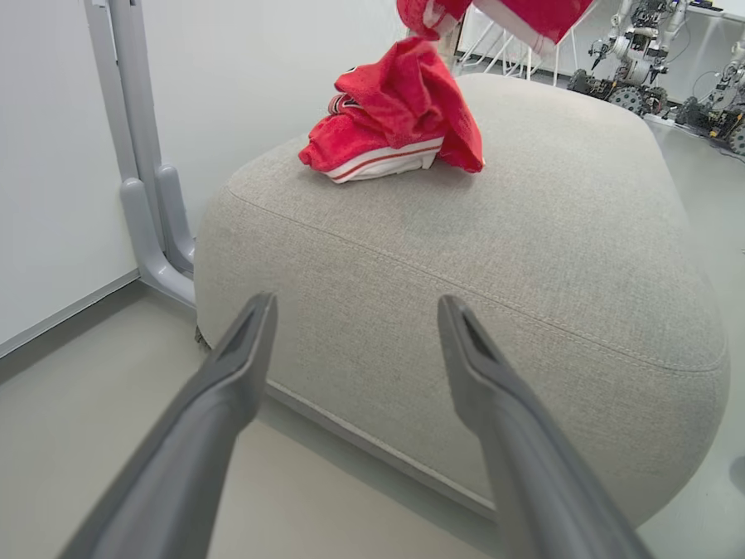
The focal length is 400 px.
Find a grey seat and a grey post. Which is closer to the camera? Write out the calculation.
Grey seat: pixel (476, 250), depth ≈ 36.9 cm
Grey post: pixel (146, 166), depth ≈ 64.6 cm
Compare the depths: 36.9 < 64.6
Answer: grey seat
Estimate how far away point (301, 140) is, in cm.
52.3
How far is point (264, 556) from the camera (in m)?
0.453
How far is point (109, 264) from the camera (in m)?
0.654
